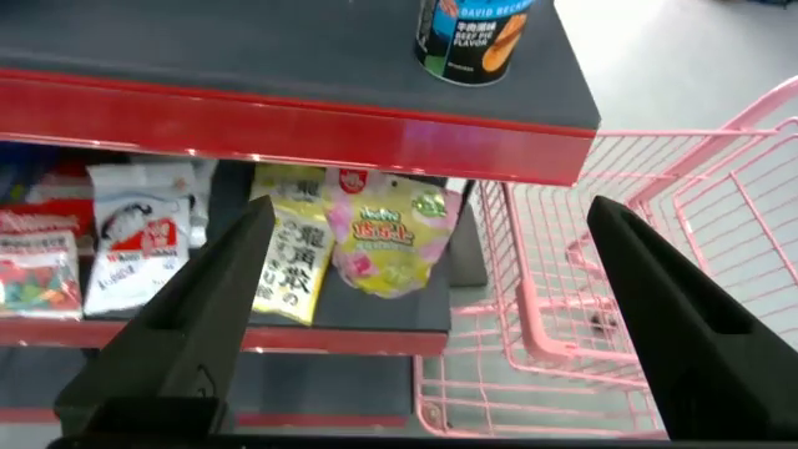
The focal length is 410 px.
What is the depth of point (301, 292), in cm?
60.0
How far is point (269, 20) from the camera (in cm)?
28.4
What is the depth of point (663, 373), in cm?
8.8
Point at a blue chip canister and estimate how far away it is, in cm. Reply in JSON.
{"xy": [469, 29], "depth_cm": 23.6}
